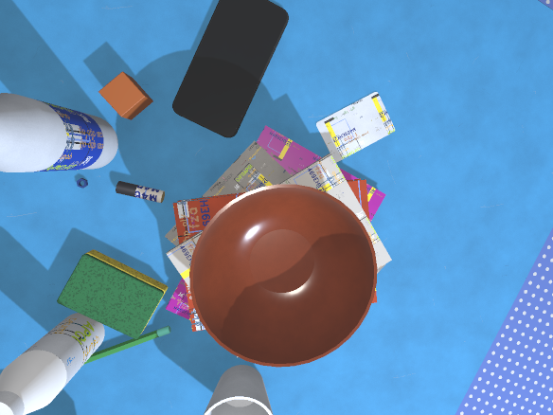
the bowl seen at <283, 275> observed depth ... 39.7 cm
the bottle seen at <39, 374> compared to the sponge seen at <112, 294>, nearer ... The bottle
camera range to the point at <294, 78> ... 43.8 cm
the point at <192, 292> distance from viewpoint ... 33.8 cm
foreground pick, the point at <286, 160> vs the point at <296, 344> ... The point at <296, 344>
